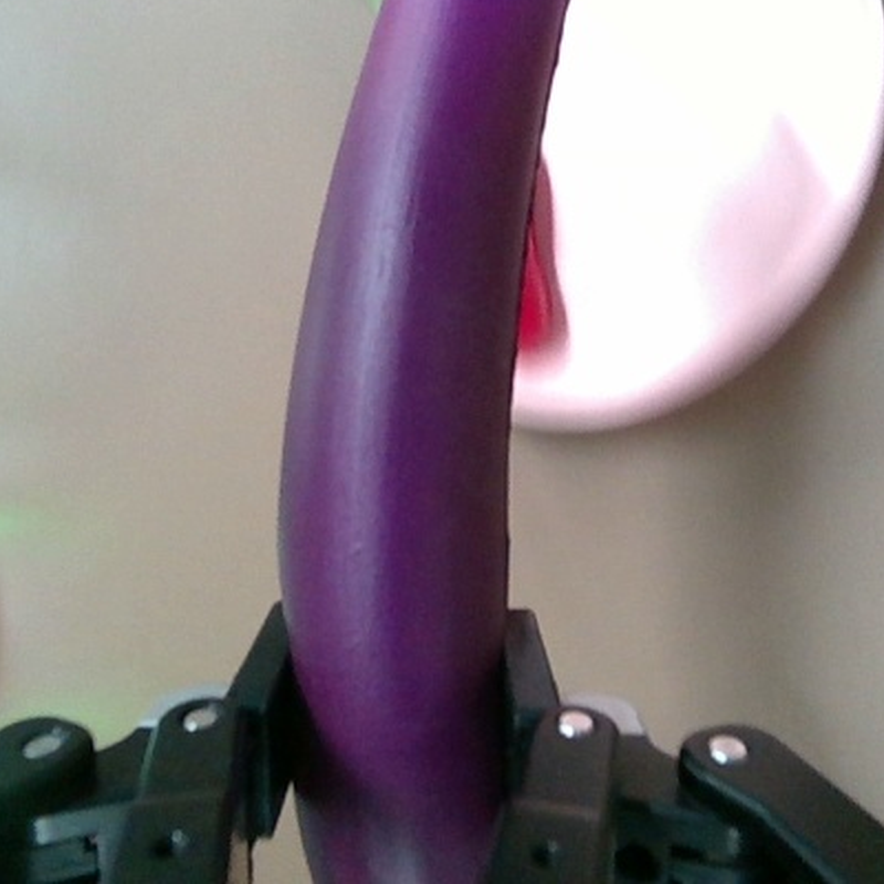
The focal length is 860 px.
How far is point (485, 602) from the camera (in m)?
0.123
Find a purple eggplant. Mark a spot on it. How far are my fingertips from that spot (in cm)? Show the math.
Where the fingertips would meet: at (404, 687), depth ≈ 16.4 cm
Purple eggplant: at (394, 540), depth ≈ 11.7 cm
Ahead = object depth - fingertip depth = 11.7 - 16.4 = -4.7 cm
Right of the fingertips ≈ 0.2 cm
Down from the fingertips ≈ -3.8 cm
Total distance = √(ahead² + right² + down²) = √((-4.7)² + 0.2² + (-3.8)²) = 6.0 cm
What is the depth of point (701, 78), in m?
0.288
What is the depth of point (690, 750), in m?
0.111
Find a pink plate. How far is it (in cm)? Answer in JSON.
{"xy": [719, 109], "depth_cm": 28.3}
